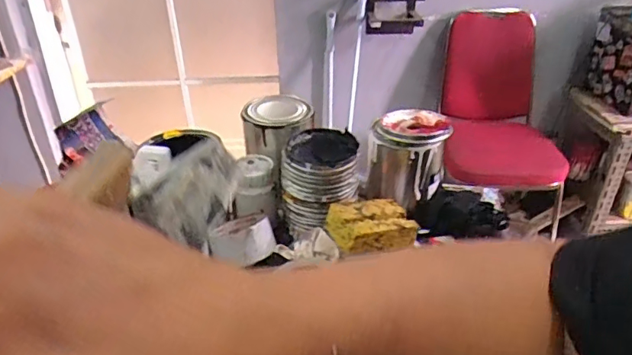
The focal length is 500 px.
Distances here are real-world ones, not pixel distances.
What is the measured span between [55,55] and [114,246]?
2.242 metres

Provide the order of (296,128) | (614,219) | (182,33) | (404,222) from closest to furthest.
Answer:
1. (404,222)
2. (296,128)
3. (614,219)
4. (182,33)

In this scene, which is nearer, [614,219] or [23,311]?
[23,311]

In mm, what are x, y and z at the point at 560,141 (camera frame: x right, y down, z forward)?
(911, -135, 1863)

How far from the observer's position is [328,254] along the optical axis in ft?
2.034

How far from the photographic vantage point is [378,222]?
616mm

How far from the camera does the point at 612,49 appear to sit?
187.7 centimetres

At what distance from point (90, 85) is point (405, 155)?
1970 mm

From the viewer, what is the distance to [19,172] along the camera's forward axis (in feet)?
6.768

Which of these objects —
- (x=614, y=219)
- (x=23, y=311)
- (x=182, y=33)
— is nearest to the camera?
(x=23, y=311)

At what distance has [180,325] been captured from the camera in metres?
0.162

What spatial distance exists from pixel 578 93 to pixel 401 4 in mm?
785

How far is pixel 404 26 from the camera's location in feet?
6.025

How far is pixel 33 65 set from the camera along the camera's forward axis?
1.990m

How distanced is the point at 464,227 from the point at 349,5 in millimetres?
1311

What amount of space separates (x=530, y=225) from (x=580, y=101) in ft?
1.726

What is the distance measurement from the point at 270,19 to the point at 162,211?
6.179 feet

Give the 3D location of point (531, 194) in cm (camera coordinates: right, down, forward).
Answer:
(83.1, 6.6, 192.8)

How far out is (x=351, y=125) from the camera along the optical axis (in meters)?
2.151

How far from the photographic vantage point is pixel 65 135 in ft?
2.081

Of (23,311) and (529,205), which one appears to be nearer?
(23,311)

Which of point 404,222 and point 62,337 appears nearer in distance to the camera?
point 62,337

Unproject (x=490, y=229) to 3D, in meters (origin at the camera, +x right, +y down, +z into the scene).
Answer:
(0.260, 0.078, 0.746)
